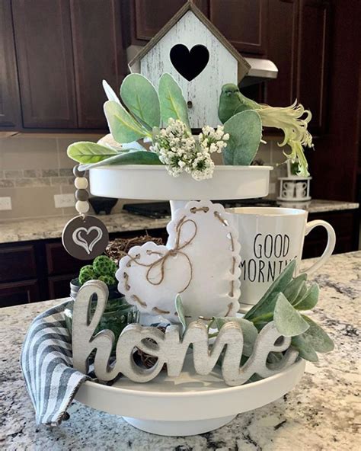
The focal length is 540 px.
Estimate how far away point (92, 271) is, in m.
0.685
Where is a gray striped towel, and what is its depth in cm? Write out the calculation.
Location: (49, 366)
Endpoints: (48, 310), (52, 424)
Size in the image = sqrt((52 - 48)**2 + (424 - 310)**2) = 114 px
True size ~ 12.9 cm
Distance = focal length * true size / size in the image = 540 * 12.9 / 114 = 61.1 cm
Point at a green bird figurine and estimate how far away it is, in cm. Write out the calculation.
Location: (273, 119)
Endpoints: (222, 90), (312, 145)
Size in the image = sqrt((312 - 222)**2 + (145 - 90)**2) = 105 px
True size ~ 13.9 cm
Distance = focal length * true size / size in the image = 540 * 13.9 / 105 = 71.5 cm
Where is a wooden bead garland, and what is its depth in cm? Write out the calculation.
Location: (84, 225)
Endpoints: (77, 166), (87, 259)
Size in the image = sqrt((87 - 77)**2 + (259 - 166)**2) = 94 px
True size ~ 12.8 cm
Distance = focal length * true size / size in the image = 540 * 12.8 / 94 = 73.5 cm
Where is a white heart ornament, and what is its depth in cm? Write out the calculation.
Location: (187, 267)
Endpoints: (131, 303), (236, 233)
Size in the image = sqrt((236 - 131)**2 + (303 - 233)**2) = 126 px
True size ~ 15.3 cm
Distance = focal length * true size / size in the image = 540 * 15.3 / 126 = 65.6 cm
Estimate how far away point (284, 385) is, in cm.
59.6
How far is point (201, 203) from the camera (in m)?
0.653
